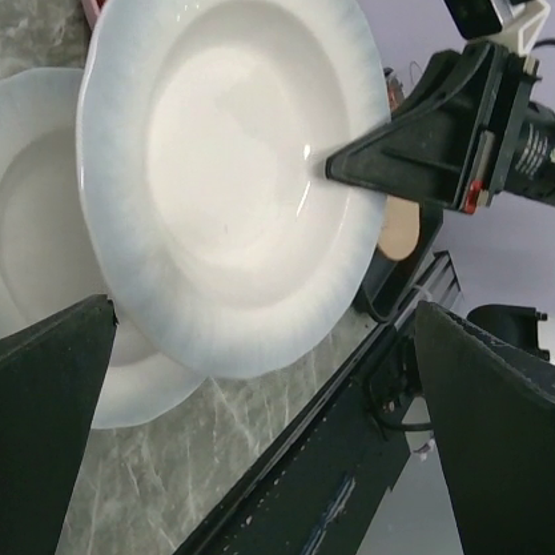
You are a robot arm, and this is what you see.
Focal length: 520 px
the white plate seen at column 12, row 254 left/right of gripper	Left.
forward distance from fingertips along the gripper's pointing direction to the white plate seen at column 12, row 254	78 mm.
